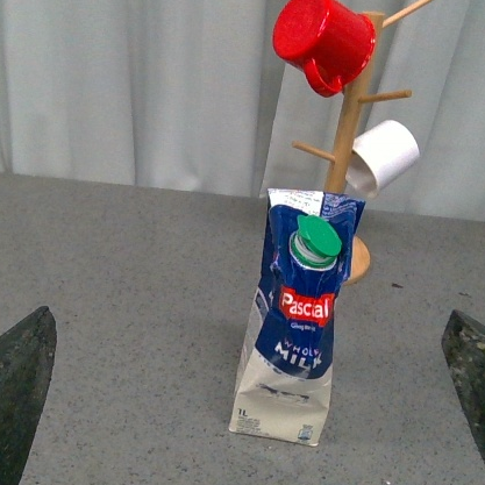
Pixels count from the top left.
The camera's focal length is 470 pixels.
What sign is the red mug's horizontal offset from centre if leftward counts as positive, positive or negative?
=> negative
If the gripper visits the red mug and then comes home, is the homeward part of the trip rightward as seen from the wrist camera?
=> no
